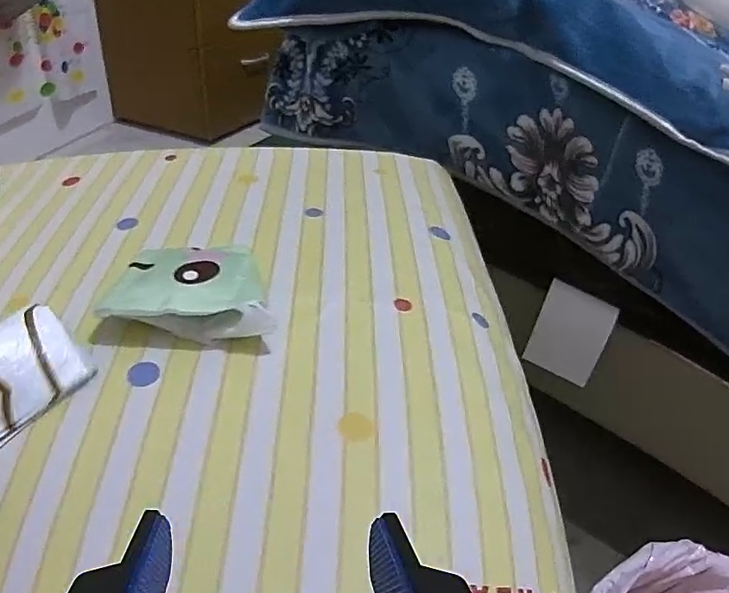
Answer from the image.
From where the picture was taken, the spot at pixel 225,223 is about 12.8 in away.
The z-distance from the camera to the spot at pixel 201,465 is 7.5 in.
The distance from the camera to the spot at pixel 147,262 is 10.5 in.
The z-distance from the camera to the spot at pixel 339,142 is 22.9 in.
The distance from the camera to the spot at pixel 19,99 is 47.6 in.
